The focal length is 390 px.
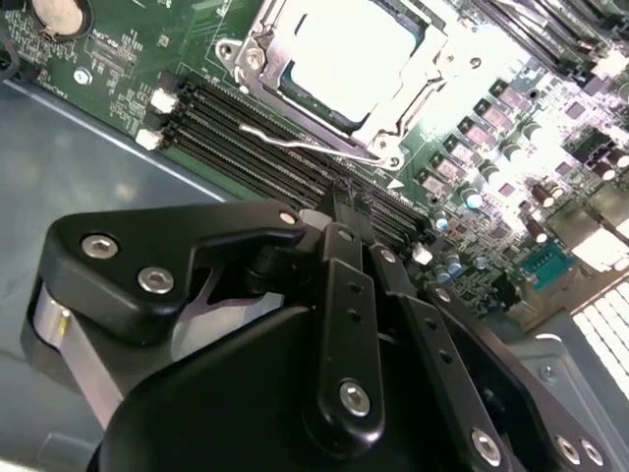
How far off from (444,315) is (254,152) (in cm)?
12.7

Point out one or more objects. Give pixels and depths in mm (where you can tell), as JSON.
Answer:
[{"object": "cpu cover", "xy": [397, 104], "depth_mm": 174}, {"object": "thin wire locking lever", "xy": [296, 145]}]

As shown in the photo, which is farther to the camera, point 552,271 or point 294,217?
point 552,271

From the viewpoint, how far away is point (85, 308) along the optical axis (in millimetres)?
69

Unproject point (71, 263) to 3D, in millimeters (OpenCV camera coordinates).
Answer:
(-42, 5, 67)

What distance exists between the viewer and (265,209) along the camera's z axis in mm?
111

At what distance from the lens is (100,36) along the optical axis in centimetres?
17.0

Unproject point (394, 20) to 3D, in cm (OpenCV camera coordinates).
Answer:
(3.3, -8.6, 15.5)

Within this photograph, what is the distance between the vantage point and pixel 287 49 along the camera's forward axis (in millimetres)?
163

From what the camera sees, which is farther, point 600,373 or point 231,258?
point 600,373

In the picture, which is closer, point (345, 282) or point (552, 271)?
point (345, 282)

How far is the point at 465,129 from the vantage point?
0.181 meters

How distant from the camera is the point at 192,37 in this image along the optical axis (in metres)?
0.169

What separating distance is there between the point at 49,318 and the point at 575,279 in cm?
23.1

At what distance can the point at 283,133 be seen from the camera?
188 millimetres

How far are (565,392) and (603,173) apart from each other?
0.336ft

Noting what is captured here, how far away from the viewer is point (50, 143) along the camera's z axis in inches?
6.55

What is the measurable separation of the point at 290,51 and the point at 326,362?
0.455 feet
